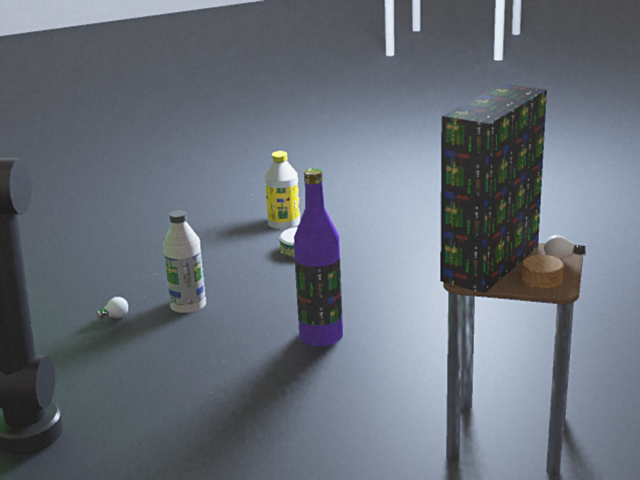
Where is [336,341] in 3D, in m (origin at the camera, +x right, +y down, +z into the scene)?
(0.028, 0.172, 1.661)

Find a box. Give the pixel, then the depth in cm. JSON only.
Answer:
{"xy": [491, 185], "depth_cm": 116.9}

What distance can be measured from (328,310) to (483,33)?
2301 mm

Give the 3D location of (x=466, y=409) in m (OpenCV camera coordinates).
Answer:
(0.220, 0.254, 1.466)

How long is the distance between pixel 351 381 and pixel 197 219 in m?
0.750

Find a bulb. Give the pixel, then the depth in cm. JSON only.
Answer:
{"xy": [562, 247], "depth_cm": 127.7}

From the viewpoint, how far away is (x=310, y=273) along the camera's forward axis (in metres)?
1.597

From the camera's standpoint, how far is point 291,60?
3421mm

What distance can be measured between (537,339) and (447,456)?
0.367m

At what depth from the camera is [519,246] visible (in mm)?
1281

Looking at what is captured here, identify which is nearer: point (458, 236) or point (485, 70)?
point (458, 236)

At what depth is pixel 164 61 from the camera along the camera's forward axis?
3487 mm

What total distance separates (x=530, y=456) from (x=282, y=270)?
71.3cm

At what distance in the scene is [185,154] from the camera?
8.429 ft

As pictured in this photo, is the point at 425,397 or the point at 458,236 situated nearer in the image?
the point at 458,236

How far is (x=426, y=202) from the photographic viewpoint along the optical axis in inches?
86.69

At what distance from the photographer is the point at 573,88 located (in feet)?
9.717

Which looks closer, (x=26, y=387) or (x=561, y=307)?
(x=561, y=307)

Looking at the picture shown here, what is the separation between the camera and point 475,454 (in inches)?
53.83
